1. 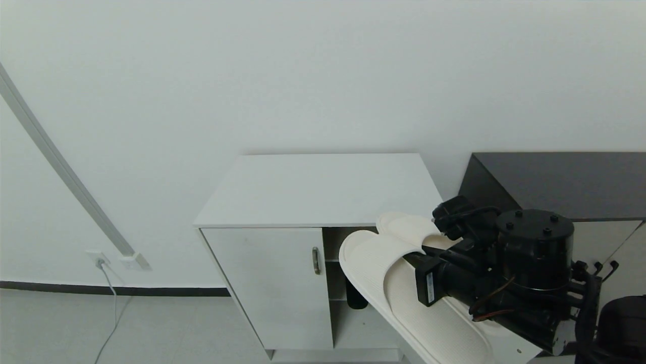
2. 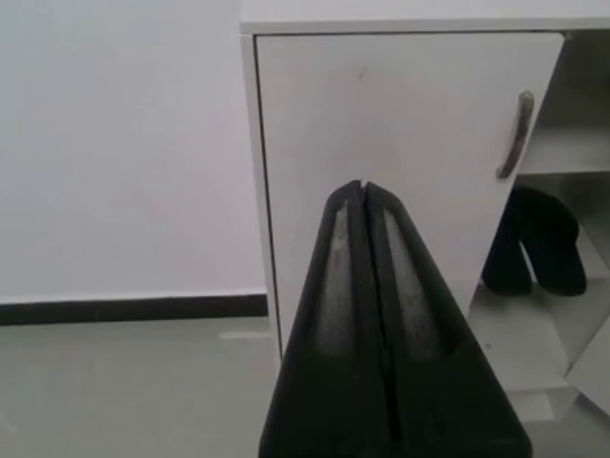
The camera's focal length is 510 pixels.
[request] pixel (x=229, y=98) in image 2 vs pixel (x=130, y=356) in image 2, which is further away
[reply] pixel (x=130, y=356) in image 2
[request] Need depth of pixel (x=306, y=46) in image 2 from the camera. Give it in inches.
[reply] about 15.9 inches
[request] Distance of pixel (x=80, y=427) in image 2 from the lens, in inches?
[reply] about 39.5 inches
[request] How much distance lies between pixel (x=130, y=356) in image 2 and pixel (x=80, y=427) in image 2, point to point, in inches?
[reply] about 6.3 inches
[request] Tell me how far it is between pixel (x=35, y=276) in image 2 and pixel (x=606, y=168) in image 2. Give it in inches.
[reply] about 40.3 inches
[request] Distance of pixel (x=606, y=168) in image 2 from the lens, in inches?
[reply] about 24.3 inches
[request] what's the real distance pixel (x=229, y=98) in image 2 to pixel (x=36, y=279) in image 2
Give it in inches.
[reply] about 23.4 inches
